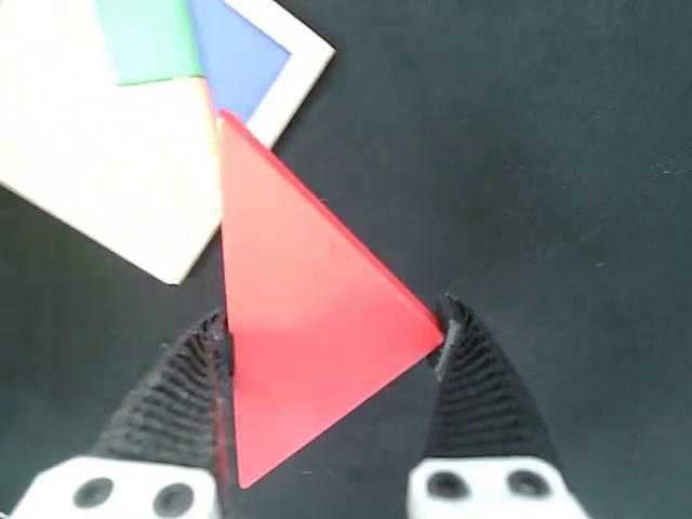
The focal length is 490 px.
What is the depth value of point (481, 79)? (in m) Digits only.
0.209
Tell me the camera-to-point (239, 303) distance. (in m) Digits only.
0.118
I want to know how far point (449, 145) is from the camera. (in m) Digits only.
0.217
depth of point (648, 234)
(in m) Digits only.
0.237
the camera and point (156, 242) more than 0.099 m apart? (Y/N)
Y.
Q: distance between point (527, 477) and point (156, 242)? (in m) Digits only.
0.185
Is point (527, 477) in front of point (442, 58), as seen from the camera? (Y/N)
Y.
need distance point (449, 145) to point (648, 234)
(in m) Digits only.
0.109
